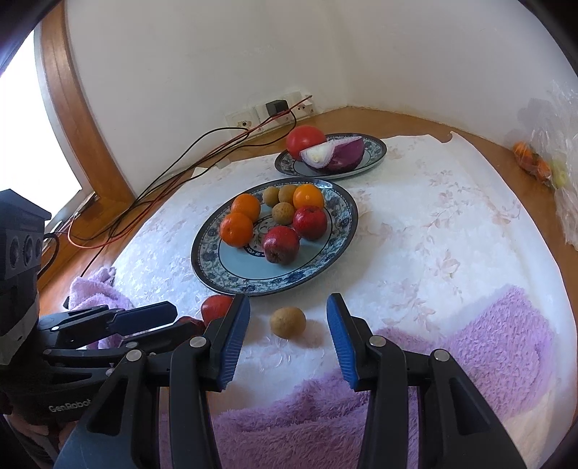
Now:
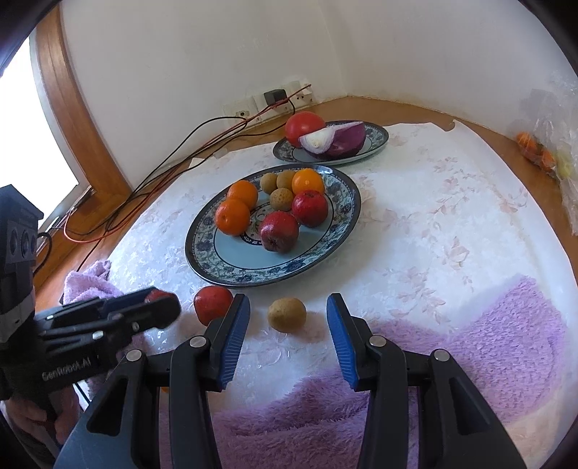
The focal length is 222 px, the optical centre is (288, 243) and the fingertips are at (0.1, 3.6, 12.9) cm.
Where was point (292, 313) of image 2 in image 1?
[292, 321]
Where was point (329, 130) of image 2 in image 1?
[329, 145]
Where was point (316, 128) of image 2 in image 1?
[317, 142]
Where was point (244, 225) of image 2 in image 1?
[248, 237]
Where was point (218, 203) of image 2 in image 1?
[222, 215]
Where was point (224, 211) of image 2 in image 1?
[228, 224]
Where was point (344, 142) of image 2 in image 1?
[343, 158]
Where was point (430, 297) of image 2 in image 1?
[421, 307]
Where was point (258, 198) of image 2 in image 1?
[260, 210]
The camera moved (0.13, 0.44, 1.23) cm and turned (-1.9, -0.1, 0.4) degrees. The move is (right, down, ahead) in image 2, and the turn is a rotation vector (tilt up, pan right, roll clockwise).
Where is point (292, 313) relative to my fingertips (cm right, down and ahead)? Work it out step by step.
Same point in image 1: (292, 321)
Lens distortion: small
With the camera's turn undone = (292, 321) rotated by (1.9, 0.1, -0.4) degrees = (293, 313)
Disparity in x = 293 − 292 = 1 px, too small to triangulate
Depth ≈ 12.7 cm
Right of the camera = (x − centre x) × depth / focal length = (292 − 288) × 12.7 / 222 = 0.2 cm
Down from the camera = (y − centre y) × depth / focal length = (313 − 243) × 12.7 / 222 = 4.0 cm
Offset = (right, down, depth) − fingertips = (0.2, 4.0, 12.7) − (0.1, 3.6, 12.9) = (0.1, 0.4, -0.2) cm
Between the fingers? yes
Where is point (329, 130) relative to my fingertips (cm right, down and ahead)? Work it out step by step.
Same point in image 1: (329, 145)
Lens distortion: too large to triangulate
Depth ≈ 22.5 cm
Right of the camera ≈ 4.7 cm
Down from the camera ≈ -12.9 cm
Offset = (right, down, depth) − fingertips = (4.7, -12.9, 22.5) − (0.1, 3.6, 12.9) = (4.6, -16.5, 9.6) cm
Between the fingers? no
